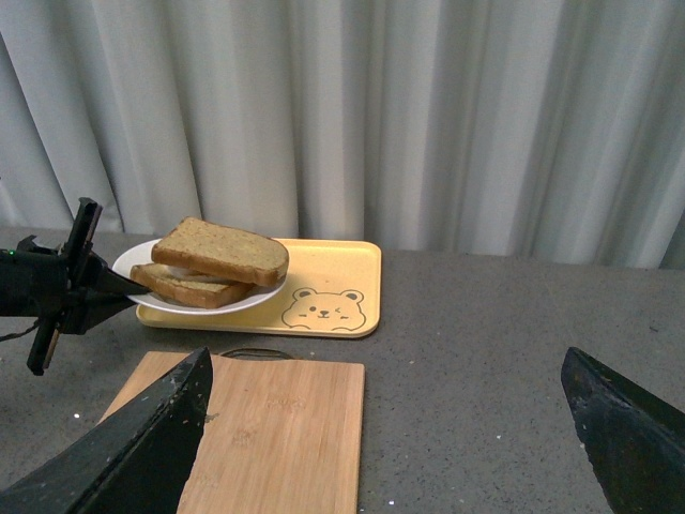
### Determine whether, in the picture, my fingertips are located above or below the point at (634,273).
below

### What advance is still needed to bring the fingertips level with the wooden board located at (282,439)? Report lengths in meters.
~0.167 meters

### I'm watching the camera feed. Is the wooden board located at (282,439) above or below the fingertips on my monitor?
below

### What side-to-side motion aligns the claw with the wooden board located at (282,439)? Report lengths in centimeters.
left 6.2 centimeters

